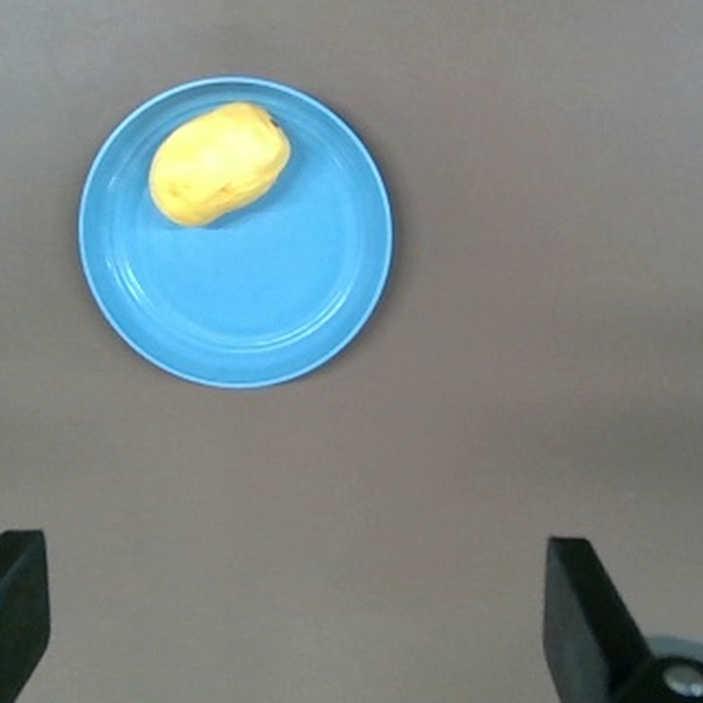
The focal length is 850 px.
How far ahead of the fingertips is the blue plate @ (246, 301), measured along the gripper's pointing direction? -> Something like 39.6 centimeters.
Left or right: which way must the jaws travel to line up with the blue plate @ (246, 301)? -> The blue plate @ (246, 301)? left.
